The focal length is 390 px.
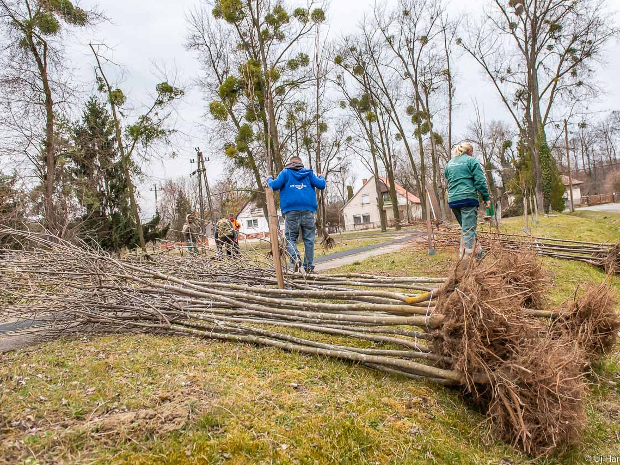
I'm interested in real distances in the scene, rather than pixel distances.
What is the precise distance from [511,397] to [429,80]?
2622cm

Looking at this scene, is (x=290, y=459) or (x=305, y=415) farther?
(x=305, y=415)

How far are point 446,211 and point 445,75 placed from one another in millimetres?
9499

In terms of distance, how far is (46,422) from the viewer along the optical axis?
2161 mm

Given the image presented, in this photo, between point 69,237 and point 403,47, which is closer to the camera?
point 69,237

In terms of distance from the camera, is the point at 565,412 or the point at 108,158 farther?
the point at 108,158

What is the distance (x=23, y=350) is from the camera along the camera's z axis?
380cm

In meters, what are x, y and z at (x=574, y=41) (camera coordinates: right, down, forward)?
(15.71, -11.33, 22.40)

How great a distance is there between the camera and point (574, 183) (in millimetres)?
58642

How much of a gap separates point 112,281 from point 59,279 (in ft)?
2.41

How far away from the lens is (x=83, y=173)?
1943 cm

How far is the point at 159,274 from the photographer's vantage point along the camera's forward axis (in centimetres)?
470

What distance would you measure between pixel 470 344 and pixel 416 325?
0.45 meters

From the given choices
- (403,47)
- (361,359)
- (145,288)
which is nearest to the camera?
(361,359)

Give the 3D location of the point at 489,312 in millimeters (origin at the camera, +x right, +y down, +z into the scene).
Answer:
(1264, 566, 2684)

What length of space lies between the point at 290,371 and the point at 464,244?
3482 mm

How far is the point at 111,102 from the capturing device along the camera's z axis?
54.4ft

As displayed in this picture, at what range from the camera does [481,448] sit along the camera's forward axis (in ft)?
8.03

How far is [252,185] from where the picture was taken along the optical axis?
20.7m

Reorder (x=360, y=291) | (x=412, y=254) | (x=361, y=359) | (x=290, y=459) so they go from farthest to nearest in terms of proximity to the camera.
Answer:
(x=412, y=254) > (x=360, y=291) > (x=361, y=359) > (x=290, y=459)

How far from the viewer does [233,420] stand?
7.48 ft

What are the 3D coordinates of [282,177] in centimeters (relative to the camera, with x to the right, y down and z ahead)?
(-39, -79, 558)

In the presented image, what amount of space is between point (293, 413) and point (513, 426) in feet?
4.81
